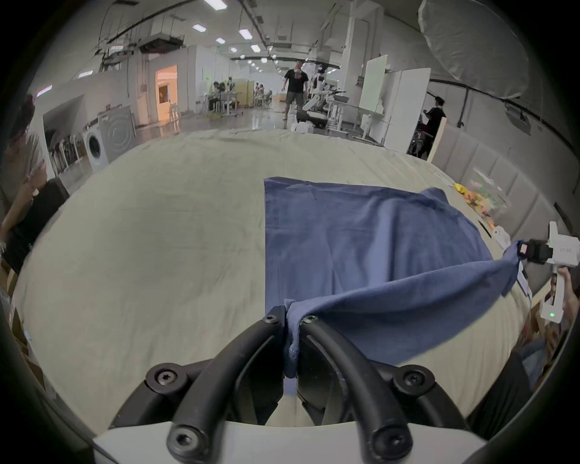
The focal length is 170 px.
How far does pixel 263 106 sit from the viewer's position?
531.9cm

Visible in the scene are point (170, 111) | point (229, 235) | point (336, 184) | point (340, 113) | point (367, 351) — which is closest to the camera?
point (367, 351)

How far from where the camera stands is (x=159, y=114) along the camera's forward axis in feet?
13.91

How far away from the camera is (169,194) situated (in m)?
0.31

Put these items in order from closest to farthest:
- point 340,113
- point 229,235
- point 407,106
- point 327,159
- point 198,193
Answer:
1. point 229,235
2. point 198,193
3. point 327,159
4. point 407,106
5. point 340,113

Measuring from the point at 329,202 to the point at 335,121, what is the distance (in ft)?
14.12

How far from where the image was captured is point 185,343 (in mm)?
131

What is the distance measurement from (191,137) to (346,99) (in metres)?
3.96

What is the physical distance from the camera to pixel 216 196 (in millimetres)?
309

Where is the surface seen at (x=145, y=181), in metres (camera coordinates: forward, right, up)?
(0.345, -0.392, 0.139)

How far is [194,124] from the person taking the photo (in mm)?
3469

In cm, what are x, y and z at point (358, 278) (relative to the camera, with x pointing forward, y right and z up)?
(21.1, 9.0, -6.0)

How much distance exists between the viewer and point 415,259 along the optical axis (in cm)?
24.8

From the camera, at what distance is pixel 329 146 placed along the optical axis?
64.8 centimetres

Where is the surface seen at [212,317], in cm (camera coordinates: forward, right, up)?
(15.7, -8.2, -9.0)

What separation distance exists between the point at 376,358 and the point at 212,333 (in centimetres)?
17.3

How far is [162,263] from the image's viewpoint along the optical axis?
19.2 centimetres

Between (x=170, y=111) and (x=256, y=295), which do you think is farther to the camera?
(x=170, y=111)

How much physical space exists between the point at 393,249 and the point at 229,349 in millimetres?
278

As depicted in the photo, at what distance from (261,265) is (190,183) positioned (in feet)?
0.91

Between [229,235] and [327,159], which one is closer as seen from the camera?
[229,235]

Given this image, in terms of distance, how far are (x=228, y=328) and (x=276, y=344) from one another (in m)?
0.10

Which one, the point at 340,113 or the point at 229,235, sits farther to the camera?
the point at 340,113
